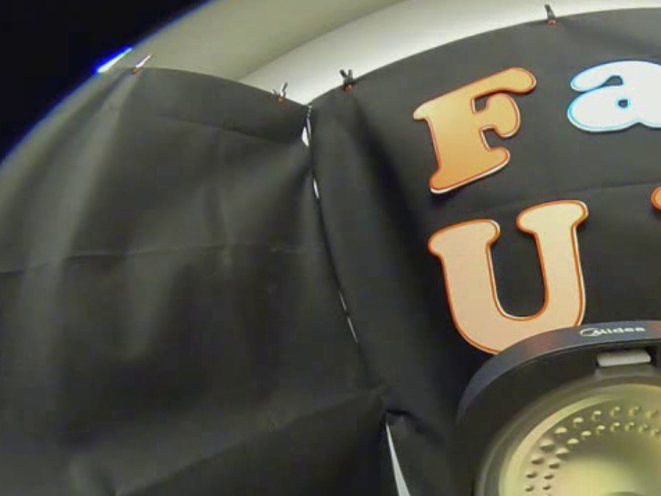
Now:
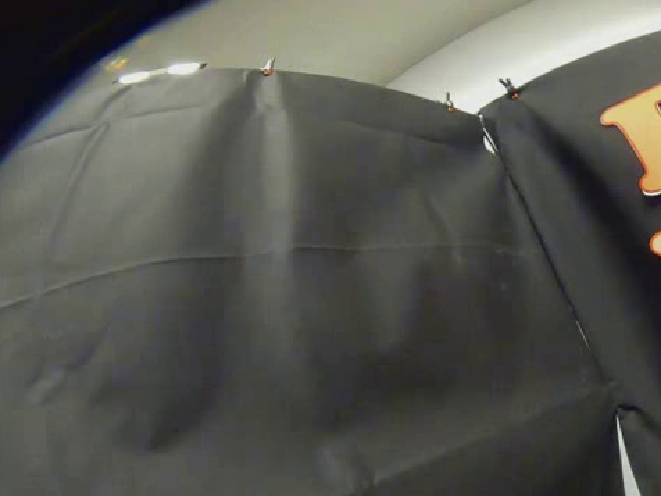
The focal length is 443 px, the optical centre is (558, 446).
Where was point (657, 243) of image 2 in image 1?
[435, 243]
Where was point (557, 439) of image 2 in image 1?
[310, 449]
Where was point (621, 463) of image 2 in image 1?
[393, 470]
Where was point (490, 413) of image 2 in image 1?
[237, 423]
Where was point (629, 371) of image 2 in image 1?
[397, 376]
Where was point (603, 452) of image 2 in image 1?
[370, 459]
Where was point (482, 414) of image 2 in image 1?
[228, 424]
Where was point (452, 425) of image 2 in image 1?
[195, 437]
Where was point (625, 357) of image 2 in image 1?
[393, 361]
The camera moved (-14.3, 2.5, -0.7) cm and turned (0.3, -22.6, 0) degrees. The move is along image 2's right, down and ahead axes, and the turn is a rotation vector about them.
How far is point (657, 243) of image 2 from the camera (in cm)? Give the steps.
In image 1: (435, 243)
Lens distortion: too large to triangulate
Estimated depth ≈ 85.9 cm
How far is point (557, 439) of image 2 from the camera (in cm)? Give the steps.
In image 1: (310, 449)
Lens distortion: too large to triangulate
Estimated depth ≈ 87.6 cm
